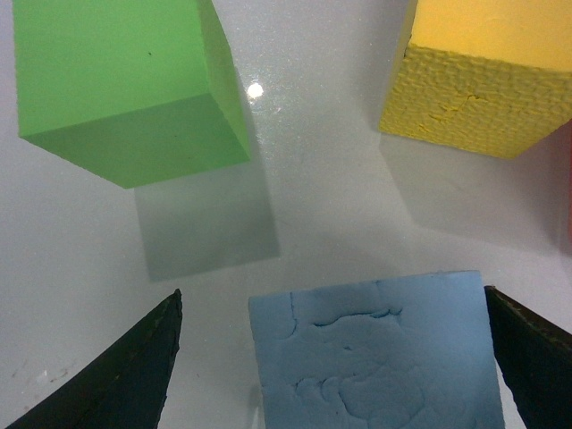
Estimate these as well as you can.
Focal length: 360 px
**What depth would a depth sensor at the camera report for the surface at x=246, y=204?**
About 17 cm.

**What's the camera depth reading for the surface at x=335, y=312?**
About 9 cm.

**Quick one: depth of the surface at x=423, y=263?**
About 16 cm.

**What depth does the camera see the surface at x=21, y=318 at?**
About 17 cm.

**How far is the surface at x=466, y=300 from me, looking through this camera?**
About 9 cm.

